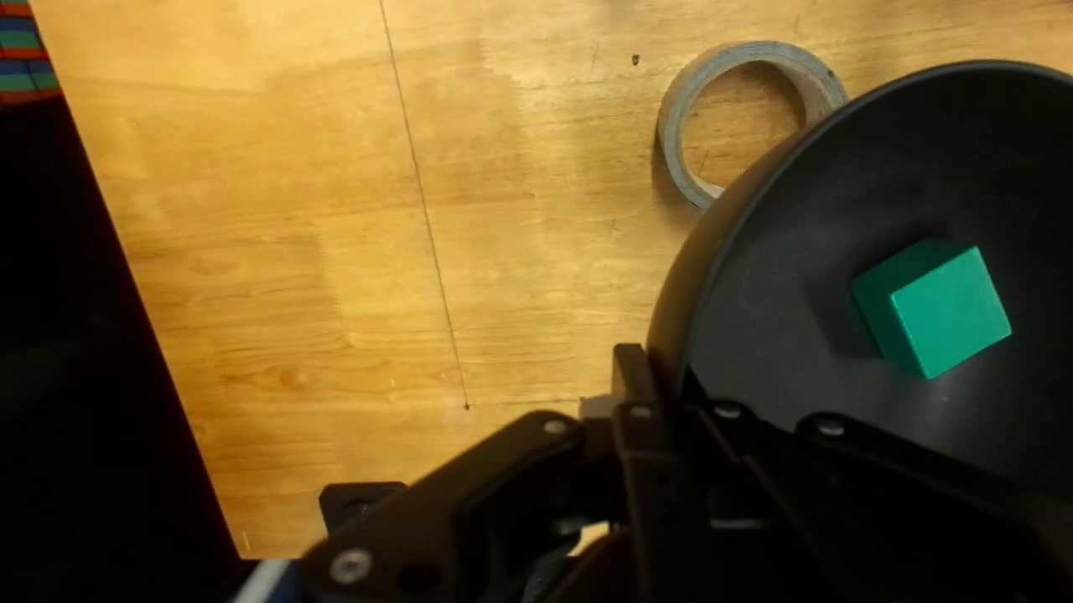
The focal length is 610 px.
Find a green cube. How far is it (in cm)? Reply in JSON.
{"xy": [946, 309], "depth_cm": 17.7}
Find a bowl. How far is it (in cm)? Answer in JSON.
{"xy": [854, 209], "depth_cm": 18.7}
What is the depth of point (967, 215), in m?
0.18
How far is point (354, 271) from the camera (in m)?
0.41
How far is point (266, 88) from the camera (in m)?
0.37
